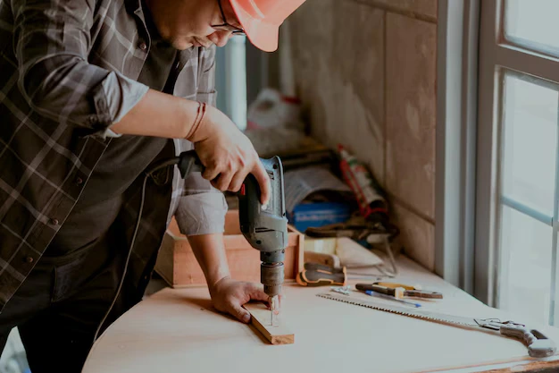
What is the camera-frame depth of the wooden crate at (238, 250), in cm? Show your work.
Edge pixels: (157, 253), (304, 245)
Physical size across the view ≈ 29.7 cm
Size in the image = √((304 − 157)² + (253 − 245)²) = 147 px
Focal length ≈ 1300 px
Depth = focal length × physical size ÷ size in the image = 1300 × 29.7 ÷ 147 = 262.7 cm
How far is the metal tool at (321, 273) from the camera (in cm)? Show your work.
Edge pixels: (297, 275), (346, 275)
Physical size across the view ≈ 9.9 cm
Size in the image = 346 − 297 = 49 px
Depth = focal length × physical size ÷ size in the image = 1300 × 9.9 ÷ 49 = 262.7 cm
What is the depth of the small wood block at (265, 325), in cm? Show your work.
Edge pixels: (249, 302), (290, 344)
Physical size across the view ≈ 10.4 cm
Size in the image = √((290 − 249)² + (344 − 302)²) = 59 px
Depth = focal length × physical size ÷ size in the image = 1300 × 10.4 ÷ 59 = 229.2 cm
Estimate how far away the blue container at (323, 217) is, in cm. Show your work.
Edge pixels: (289, 221), (349, 206)
Physical size across the view ≈ 14.5 cm
Size in the image = √((349 − 289)² + (221 − 206)²) = 62 px
Depth = focal length × physical size ÷ size in the image = 1300 × 14.5 ÷ 62 = 304.0 cm
